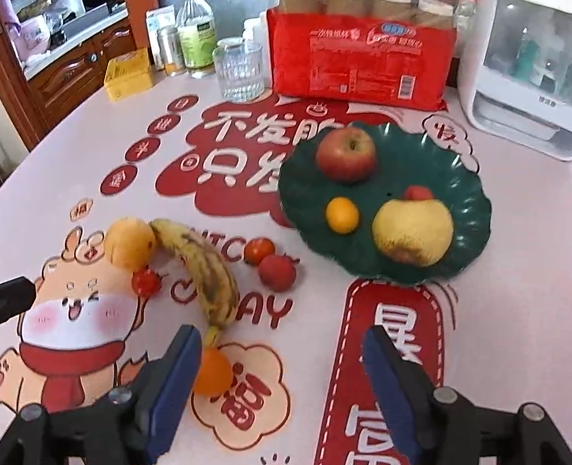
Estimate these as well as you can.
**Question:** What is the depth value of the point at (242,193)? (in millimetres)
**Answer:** In camera coordinates, the point at (242,193) has a depth of 370 mm.

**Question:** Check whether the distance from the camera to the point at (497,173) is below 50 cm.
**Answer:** Yep.

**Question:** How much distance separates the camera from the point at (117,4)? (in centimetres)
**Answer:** The point at (117,4) lies at roughly 143.6 cm from the camera.

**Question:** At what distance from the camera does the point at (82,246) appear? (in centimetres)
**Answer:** Seen from the camera, the point at (82,246) lies at a depth of 33.3 cm.

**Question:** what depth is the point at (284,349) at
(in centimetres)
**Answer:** From the lens, the point at (284,349) is about 25.6 cm away.

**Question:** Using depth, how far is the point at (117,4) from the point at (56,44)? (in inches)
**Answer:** Straight-line distance, the point at (117,4) to the point at (56,44): 26.4 in.

